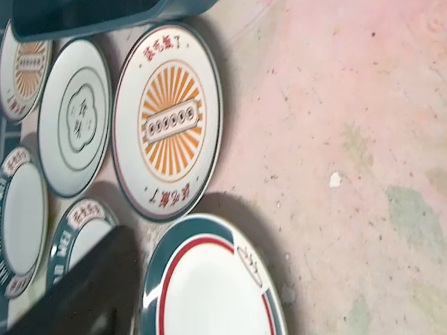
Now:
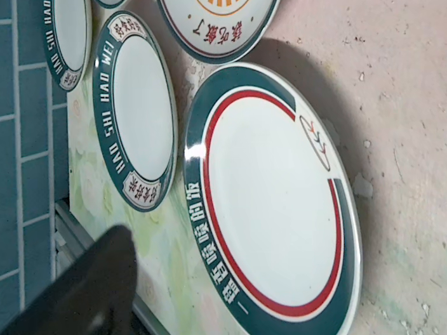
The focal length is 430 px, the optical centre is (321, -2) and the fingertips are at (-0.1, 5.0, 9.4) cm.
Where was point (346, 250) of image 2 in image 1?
out of view
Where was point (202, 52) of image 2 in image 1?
[157, 216]
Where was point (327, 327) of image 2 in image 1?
out of view
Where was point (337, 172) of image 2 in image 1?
[268, 286]
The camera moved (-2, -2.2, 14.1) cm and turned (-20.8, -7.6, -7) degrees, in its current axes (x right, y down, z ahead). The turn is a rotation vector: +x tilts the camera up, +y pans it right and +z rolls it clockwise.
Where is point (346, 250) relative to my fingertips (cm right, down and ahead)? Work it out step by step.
Match in image 1: out of view, so can't triangulate
Depth ≈ 24.7 cm
Right of the camera ≈ 1.4 cm
Down from the camera ≈ 13.5 cm
Offset = (right, down, depth) - fingertips = (1.4, 13.5, 24.7) - (-0.1, 5.0, 9.4) = (1.5, 8.5, 15.3) cm
Between the fingers? no
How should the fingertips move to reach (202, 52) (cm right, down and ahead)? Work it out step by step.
Match in image 1: (157, 216)
Lens distortion: small, but non-square pixels can throw off triangulation
Depth ≈ 33.0 cm
Right of the camera ≈ -9.2 cm
Down from the camera ≈ 3.9 cm
Offset = (right, down, depth) - fingertips = (-9.2, 3.9, 33.0) - (-0.1, 5.0, 9.4) = (-9.1, -1.1, 23.6) cm
Between the fingers? no
